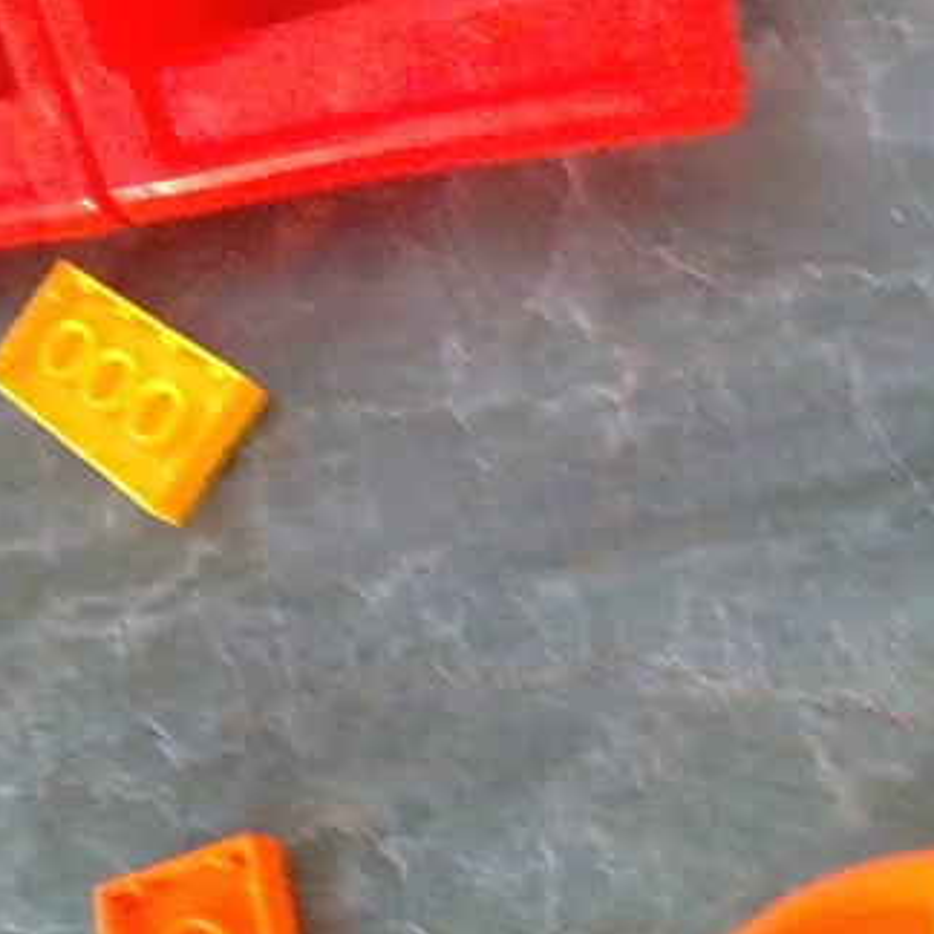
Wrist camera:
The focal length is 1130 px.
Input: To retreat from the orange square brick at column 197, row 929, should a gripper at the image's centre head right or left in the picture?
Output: right
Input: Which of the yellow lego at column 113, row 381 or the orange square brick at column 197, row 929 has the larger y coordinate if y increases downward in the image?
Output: the orange square brick
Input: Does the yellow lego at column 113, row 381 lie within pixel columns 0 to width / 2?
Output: yes
